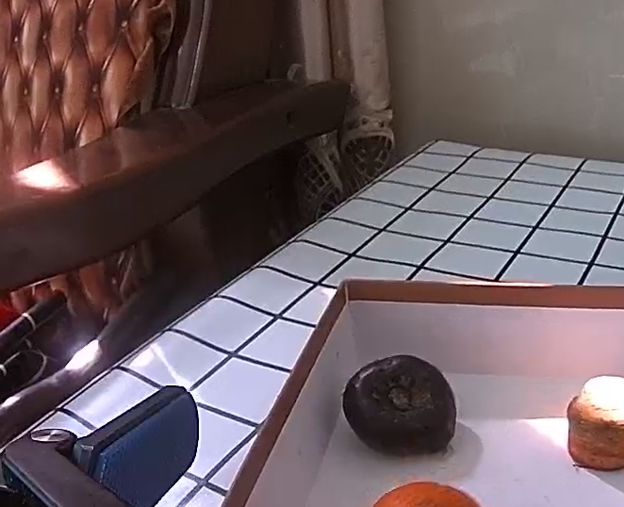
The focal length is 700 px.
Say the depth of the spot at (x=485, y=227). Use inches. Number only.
17.8
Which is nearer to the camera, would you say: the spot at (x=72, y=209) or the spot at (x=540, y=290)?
spot at (x=540, y=290)
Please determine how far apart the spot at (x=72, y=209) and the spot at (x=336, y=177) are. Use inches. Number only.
13.3
